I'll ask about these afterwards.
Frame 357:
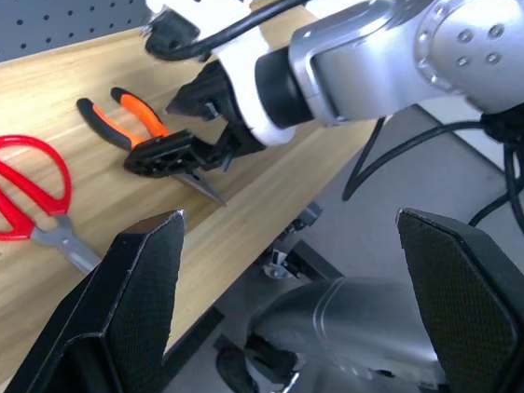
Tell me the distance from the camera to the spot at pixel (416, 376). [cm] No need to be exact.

33 cm

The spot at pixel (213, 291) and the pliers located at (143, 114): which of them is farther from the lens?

The pliers located at (143, 114)

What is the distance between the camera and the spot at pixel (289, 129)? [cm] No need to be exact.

24 cm

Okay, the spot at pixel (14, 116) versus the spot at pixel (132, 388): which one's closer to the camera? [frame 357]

The spot at pixel (132, 388)

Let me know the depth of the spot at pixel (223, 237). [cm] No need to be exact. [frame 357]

31 cm

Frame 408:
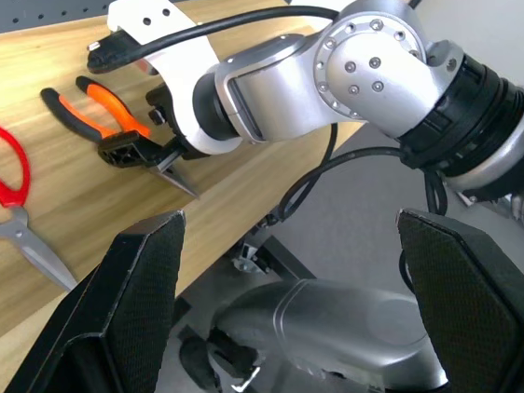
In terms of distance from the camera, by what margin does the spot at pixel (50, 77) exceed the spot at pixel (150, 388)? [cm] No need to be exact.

26 cm

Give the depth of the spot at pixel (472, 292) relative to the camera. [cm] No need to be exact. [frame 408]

7 cm

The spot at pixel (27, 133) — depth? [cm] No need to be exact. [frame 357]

30 cm

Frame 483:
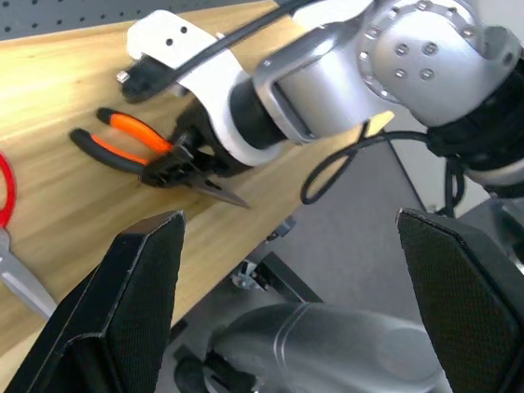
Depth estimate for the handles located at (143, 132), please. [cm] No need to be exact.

32 cm

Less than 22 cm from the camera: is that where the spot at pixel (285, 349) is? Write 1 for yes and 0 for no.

0

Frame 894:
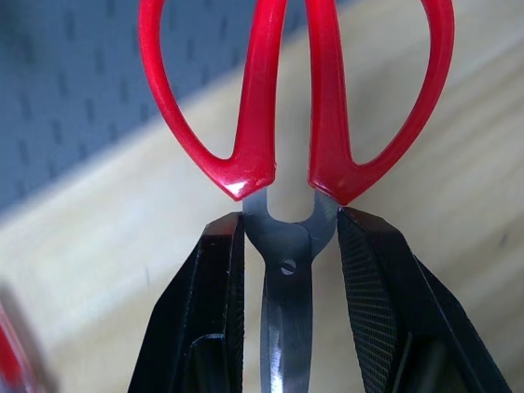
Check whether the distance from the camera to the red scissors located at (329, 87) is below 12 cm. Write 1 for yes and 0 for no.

1

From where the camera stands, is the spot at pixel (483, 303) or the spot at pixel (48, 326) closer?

The spot at pixel (483, 303)

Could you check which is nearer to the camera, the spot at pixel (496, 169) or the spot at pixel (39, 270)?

The spot at pixel (496, 169)

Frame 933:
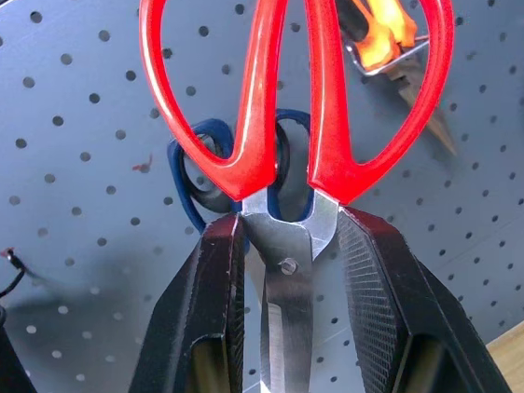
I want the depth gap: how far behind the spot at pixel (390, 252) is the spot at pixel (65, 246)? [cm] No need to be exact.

16 cm

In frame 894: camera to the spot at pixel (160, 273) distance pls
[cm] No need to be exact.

21 cm

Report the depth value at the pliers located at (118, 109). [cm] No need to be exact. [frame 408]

33 cm

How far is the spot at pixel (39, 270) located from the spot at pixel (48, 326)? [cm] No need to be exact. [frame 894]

4 cm

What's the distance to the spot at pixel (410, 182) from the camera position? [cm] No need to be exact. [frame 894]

20 cm

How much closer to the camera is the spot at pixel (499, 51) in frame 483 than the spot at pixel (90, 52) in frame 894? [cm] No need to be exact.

6 cm

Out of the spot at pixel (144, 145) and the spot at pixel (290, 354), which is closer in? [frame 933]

The spot at pixel (290, 354)

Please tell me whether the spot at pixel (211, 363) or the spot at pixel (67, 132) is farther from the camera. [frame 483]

The spot at pixel (211, 363)

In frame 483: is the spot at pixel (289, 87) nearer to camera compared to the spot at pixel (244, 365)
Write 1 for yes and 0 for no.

1

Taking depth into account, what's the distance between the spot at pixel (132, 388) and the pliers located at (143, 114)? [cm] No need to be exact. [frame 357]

31 cm

